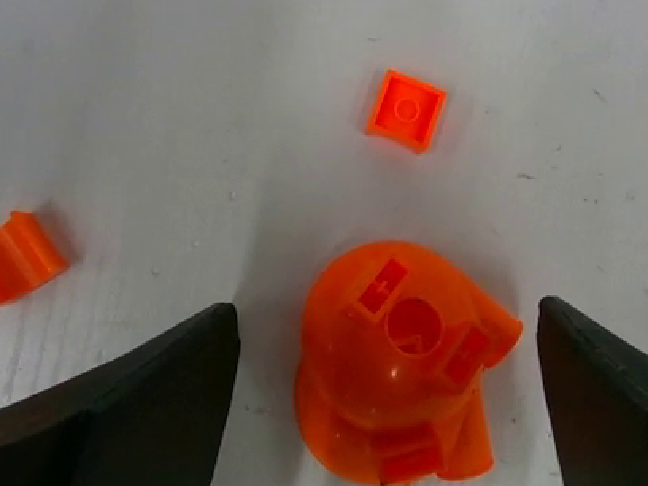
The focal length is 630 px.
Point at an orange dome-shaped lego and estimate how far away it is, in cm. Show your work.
Pixel: (399, 358)
Edge pixels: (377, 484), (427, 248)
Size in the image = √((427 − 377)² + (484 − 248)²) = 241 px
Actual size ≈ 5.6 cm
Depth = focal length × actual size / size in the image = 630 × 5.6 / 241 = 14.6 cm
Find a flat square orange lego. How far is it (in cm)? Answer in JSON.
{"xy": [407, 108], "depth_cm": 15.6}
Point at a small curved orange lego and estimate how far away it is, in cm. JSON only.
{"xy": [7, 258], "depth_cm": 13.9}
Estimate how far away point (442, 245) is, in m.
0.163
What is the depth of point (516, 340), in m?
0.154
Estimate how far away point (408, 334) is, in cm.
14.3
